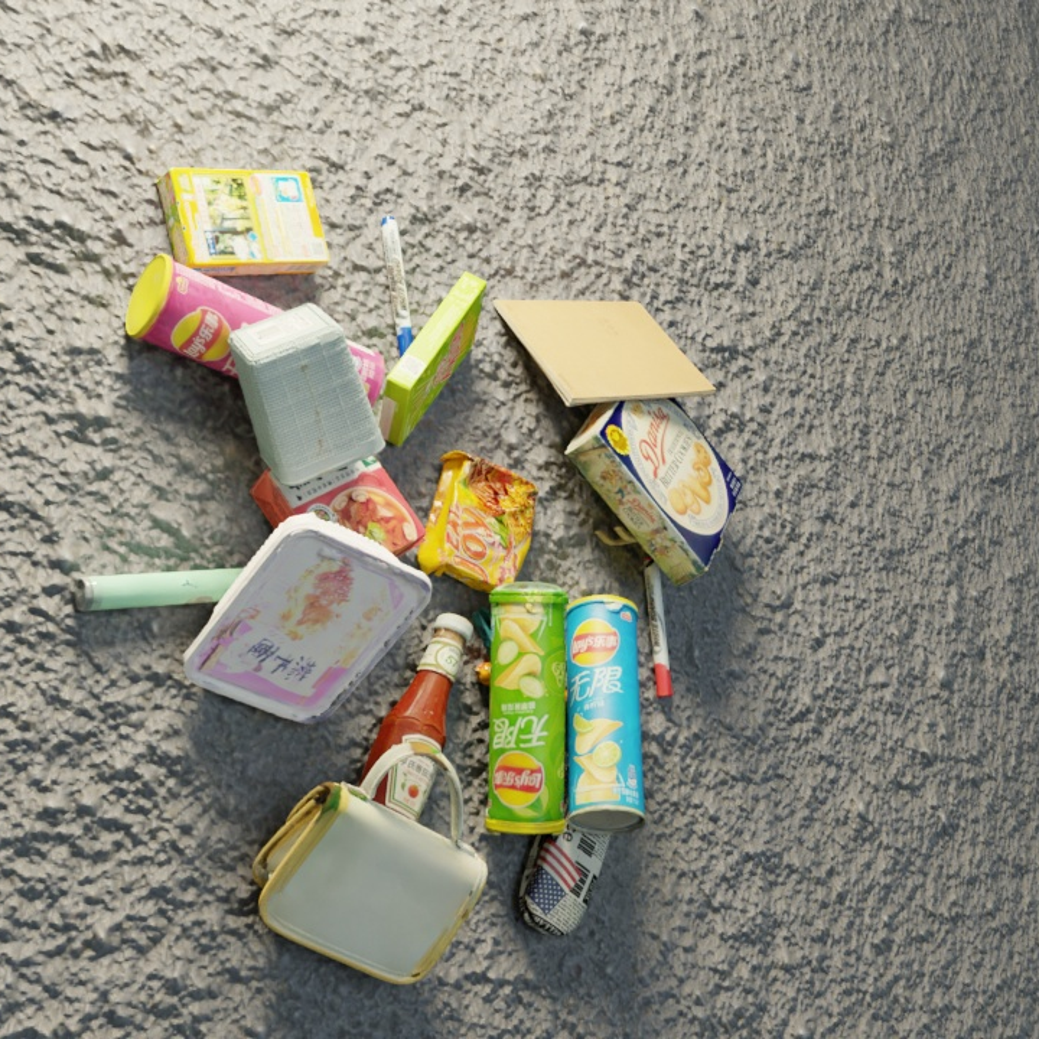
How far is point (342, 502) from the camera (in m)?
1.106
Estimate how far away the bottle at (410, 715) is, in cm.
112.7
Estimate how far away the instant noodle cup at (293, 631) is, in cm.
103.7
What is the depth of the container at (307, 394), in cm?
105.5
